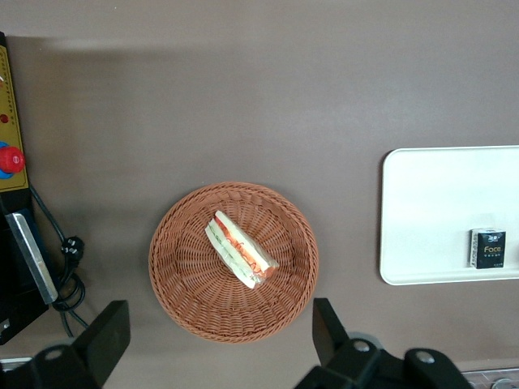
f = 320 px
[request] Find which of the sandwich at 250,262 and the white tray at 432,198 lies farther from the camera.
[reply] the white tray
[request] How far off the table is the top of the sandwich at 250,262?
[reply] about 0.126 metres
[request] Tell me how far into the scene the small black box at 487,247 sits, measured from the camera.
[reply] about 0.602 metres
